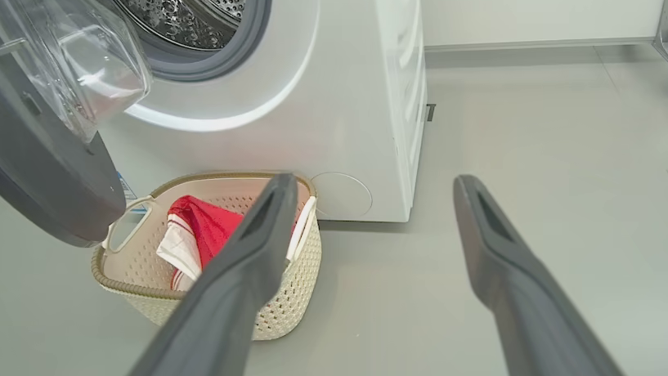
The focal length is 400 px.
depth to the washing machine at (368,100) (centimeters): 52.9
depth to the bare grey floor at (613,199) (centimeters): 62.8
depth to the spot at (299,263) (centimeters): 52.5
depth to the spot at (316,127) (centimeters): 57.2
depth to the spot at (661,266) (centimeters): 51.4
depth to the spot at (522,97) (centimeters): 93.8
